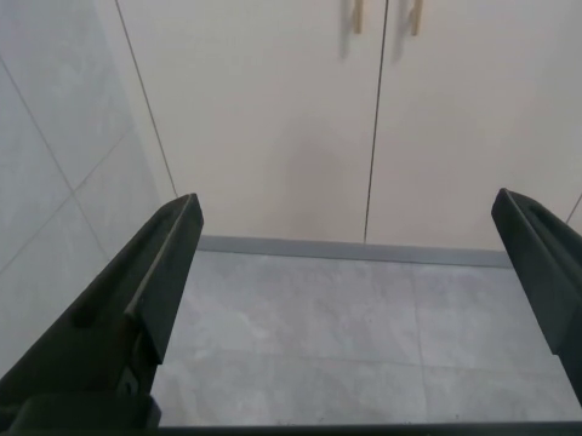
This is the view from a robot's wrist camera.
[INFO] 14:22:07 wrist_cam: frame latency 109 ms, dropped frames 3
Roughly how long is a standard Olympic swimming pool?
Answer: 50 metres
Tell me if the spot at pixel (388, 89) is beyond 88 centimetres from the camera. (yes/no)
Answer: No
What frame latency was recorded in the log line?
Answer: 109 ms
Estimate depth: the cabinet doors at pixel (382, 109).
Answer: About 65.9 centimetres
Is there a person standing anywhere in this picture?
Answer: No, nobody is visible.
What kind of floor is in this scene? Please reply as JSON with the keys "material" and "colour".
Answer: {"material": "tile", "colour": "grey"}
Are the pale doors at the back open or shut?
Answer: Shut
